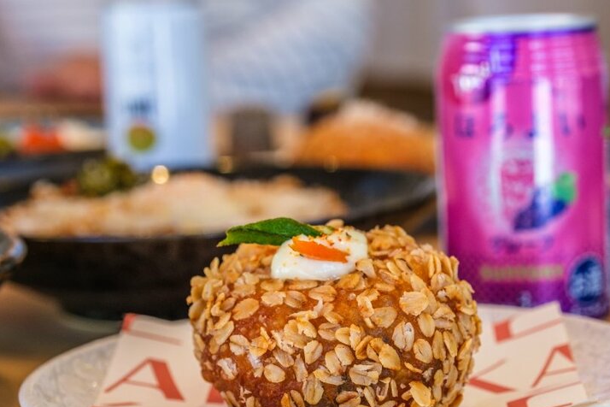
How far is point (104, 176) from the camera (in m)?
0.780
